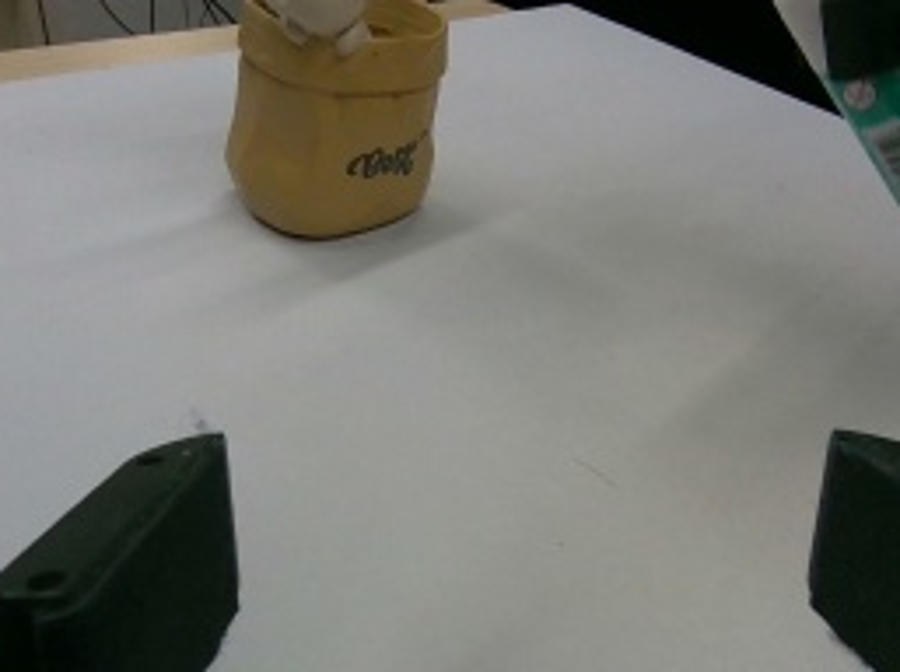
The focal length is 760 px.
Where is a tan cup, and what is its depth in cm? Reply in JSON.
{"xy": [327, 155], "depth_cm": 27.8}
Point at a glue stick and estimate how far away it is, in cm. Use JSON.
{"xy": [894, 110], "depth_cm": 21.7}
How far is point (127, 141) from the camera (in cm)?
34.3
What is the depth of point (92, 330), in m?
0.244
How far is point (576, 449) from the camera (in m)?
0.238
